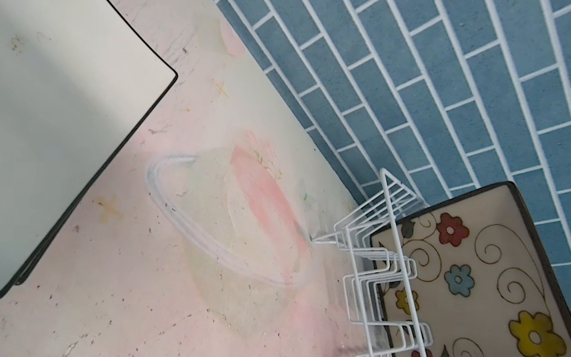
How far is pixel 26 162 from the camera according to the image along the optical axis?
157 mm

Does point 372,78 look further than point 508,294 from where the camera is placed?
Yes

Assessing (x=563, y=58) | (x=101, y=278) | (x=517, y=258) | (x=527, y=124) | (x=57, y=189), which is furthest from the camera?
(x=527, y=124)

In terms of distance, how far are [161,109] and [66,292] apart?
0.179 metres

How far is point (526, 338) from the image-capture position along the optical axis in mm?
436

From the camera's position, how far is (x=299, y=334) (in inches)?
15.45

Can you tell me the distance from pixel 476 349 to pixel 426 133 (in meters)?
0.285

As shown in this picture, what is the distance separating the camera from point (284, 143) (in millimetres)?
495

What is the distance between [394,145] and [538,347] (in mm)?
297

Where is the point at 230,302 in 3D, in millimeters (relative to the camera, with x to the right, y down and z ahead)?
(-55, 111, 312)

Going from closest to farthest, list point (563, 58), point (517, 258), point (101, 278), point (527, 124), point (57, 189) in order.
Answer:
point (57, 189)
point (101, 278)
point (517, 258)
point (563, 58)
point (527, 124)

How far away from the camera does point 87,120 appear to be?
19.9cm

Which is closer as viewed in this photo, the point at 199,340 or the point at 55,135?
the point at 55,135

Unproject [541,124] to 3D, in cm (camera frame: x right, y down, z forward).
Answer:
(33.3, -6.8, 55.4)

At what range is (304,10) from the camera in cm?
47.5

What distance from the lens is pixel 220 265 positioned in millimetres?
314

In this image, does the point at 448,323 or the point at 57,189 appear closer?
the point at 57,189

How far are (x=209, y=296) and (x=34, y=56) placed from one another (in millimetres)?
223

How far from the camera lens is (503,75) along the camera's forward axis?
0.512 metres

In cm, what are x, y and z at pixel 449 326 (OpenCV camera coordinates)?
(20.4, 18.2, 49.6)

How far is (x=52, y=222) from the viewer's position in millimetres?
160

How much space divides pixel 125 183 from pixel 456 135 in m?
0.506

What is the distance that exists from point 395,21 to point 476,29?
9.0 cm
